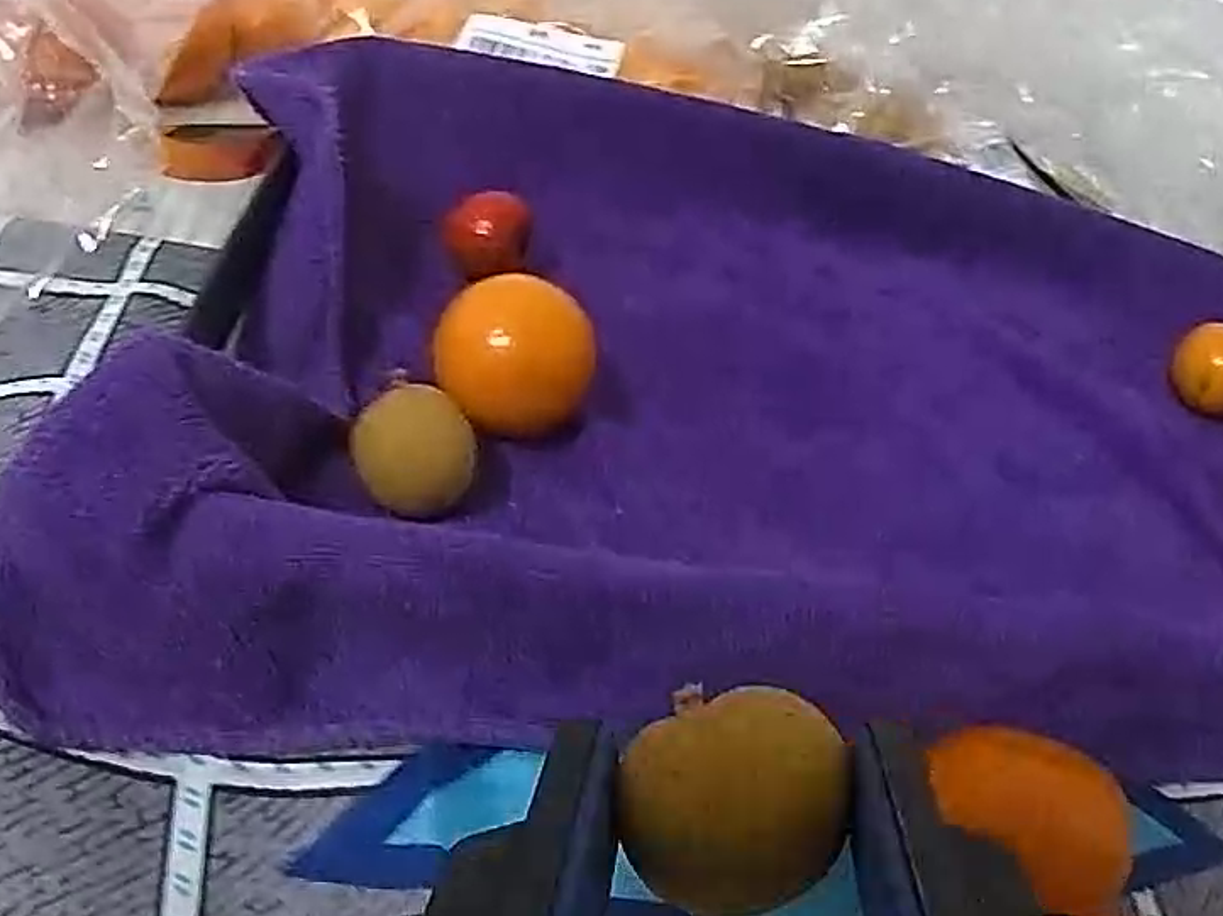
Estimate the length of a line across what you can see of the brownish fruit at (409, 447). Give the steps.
Physical size ≈ 2.5 cm
Opposite edges: (367, 405), (461, 499)
Apparent size = sqrt((461 - 367)^2 + (499 - 405)^2) = 133 px
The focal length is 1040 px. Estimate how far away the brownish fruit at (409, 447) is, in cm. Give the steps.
Distance = focal length * physical size / apparent size = 1040 * 2.5 / 133 = 19.5 cm
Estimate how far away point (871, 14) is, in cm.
38.9
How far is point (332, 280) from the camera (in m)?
0.207
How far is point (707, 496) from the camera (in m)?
0.220
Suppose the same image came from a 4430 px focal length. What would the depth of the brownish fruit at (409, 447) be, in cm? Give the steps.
Distance = focal length * physical size / apparent size = 4430 * 2.5 / 133 = 83.3 cm
